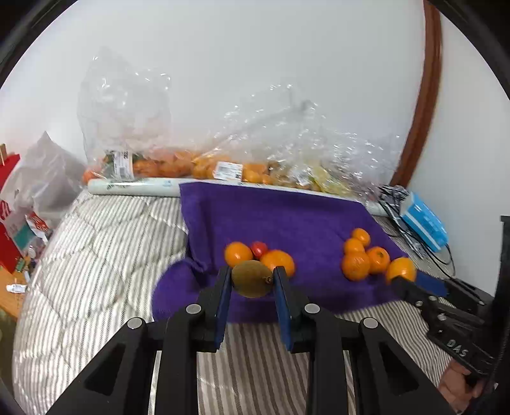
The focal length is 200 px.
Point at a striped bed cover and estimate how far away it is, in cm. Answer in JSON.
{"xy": [105, 243], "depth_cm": 22.0}
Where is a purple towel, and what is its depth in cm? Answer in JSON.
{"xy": [287, 217], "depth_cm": 33.2}
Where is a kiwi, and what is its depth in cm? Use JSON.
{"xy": [252, 278], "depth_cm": 10.9}
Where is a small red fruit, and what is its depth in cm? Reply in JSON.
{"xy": [259, 248], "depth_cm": 23.6}
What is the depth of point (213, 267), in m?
0.226
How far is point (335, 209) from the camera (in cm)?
36.3
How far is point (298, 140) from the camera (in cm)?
40.5
